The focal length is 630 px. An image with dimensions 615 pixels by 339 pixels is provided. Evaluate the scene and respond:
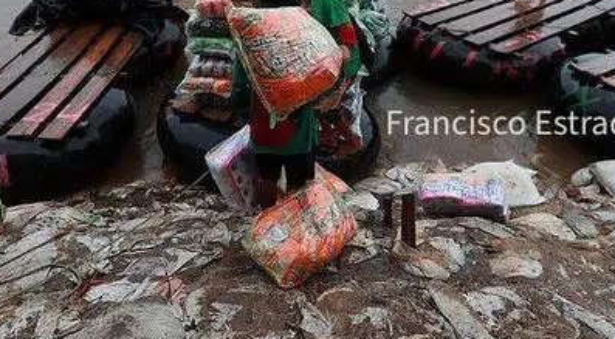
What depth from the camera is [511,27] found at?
6.56 m

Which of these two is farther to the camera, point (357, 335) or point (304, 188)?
point (304, 188)

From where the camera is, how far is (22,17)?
658 cm

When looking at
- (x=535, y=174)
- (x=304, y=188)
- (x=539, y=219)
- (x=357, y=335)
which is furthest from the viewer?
(x=535, y=174)

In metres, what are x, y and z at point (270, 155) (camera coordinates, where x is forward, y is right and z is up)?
(3.17, -0.19, 0.07)

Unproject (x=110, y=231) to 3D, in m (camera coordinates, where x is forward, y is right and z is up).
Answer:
(3.80, -1.19, -0.37)

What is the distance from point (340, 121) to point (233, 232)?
1.40m

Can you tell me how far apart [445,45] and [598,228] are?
292 cm

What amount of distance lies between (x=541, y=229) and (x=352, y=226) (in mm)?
1243

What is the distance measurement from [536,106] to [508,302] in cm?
383

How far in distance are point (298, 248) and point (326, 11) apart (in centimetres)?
122

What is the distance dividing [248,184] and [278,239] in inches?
23.6

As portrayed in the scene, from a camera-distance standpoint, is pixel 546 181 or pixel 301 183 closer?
pixel 301 183

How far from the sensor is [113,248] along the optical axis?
11.5ft

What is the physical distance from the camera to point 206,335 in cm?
259

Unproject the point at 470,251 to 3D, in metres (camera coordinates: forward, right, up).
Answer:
(3.35, 0.85, -0.42)

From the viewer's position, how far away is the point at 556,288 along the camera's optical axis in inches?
119

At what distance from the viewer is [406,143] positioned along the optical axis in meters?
5.72

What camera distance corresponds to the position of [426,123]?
5.98 meters

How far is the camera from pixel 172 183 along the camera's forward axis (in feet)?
16.2

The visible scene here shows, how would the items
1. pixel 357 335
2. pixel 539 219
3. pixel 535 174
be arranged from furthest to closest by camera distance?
pixel 535 174
pixel 539 219
pixel 357 335

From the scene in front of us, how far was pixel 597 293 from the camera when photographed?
3016 millimetres

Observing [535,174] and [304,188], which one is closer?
[304,188]
